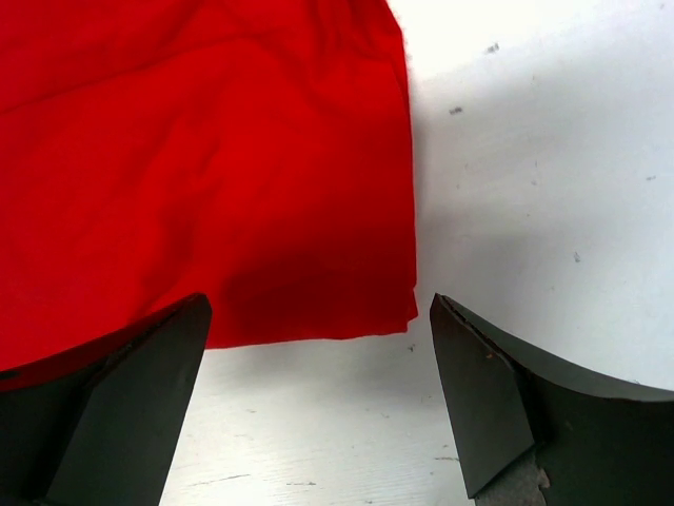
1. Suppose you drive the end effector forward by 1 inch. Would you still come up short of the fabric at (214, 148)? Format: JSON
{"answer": true}
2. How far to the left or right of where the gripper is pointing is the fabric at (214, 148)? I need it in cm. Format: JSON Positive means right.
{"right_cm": -4.0}
